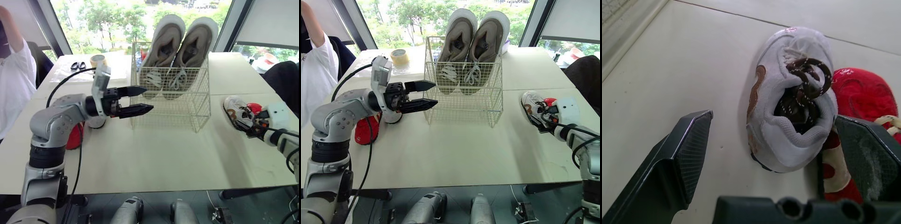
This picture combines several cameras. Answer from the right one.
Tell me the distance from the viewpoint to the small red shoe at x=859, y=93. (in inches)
5.8 inches
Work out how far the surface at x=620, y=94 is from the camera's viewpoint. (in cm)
14.4 centimetres
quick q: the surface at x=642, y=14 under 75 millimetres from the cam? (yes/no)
No
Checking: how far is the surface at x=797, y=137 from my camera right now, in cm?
10.2 centimetres
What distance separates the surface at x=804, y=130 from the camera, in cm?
11.2 centimetres
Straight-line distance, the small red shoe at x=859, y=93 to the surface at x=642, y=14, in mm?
222 millimetres
